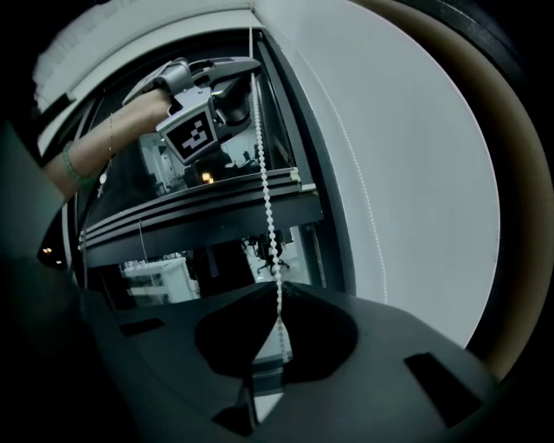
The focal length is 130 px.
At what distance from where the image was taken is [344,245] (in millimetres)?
258

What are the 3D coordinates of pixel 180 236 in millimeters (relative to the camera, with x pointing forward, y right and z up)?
(250, -217, -40)

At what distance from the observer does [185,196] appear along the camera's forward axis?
0.25 meters

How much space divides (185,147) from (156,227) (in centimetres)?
23.4

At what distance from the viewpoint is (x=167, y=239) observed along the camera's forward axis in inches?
9.59

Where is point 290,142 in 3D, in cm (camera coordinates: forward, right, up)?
(28.2, 2.8, 18.0)

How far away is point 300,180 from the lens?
279 millimetres

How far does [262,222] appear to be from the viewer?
279 mm

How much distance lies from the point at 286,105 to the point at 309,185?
0.23m

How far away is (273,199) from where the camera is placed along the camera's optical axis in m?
0.28

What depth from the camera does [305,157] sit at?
0.28m

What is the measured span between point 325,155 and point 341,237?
181 millimetres

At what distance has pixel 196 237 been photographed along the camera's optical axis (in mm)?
256

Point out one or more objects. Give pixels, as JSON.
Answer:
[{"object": "chain", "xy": [264, 174]}]

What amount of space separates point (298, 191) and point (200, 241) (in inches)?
9.49
